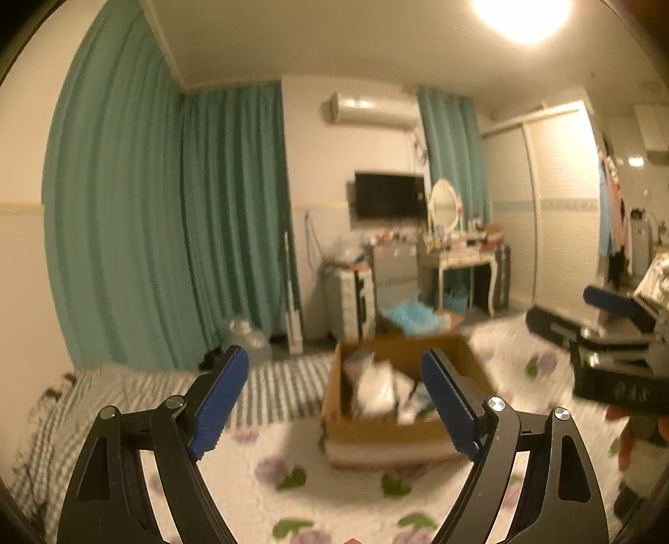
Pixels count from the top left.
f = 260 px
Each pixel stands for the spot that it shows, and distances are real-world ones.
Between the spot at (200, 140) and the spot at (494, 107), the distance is 3.42 m.
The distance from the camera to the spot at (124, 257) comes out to 0.91 m.
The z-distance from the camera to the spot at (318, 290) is 2.24 m.
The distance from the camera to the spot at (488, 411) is 0.07 m.
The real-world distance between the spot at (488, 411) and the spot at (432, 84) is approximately 3.08 m.
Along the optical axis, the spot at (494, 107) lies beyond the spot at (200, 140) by 0.44 m.
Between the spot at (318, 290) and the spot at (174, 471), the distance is 2.20 m.
